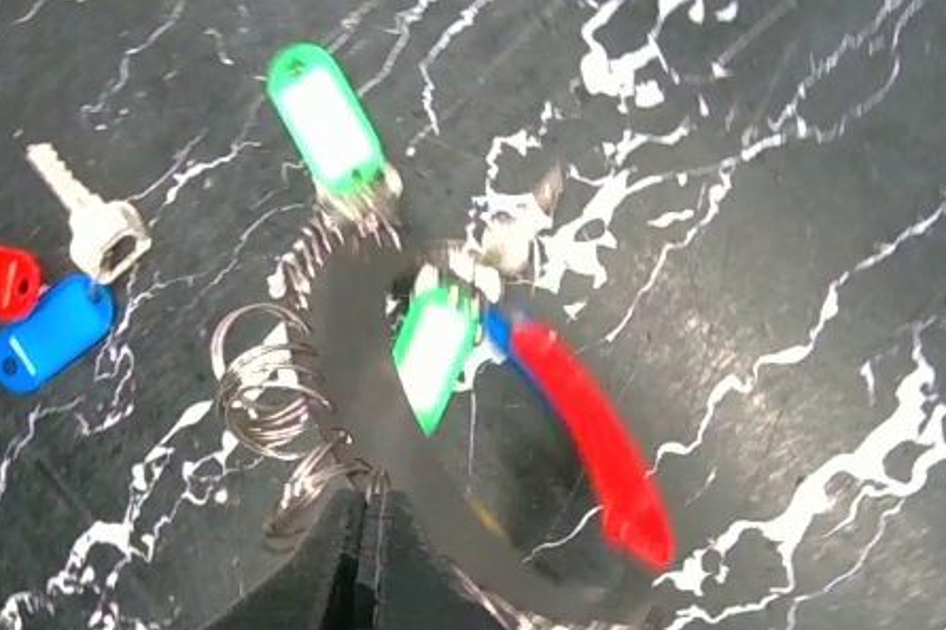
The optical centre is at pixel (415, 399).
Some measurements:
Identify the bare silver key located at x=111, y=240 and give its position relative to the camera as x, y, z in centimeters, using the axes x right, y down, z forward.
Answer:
(-9.6, -5.0, 29.1)
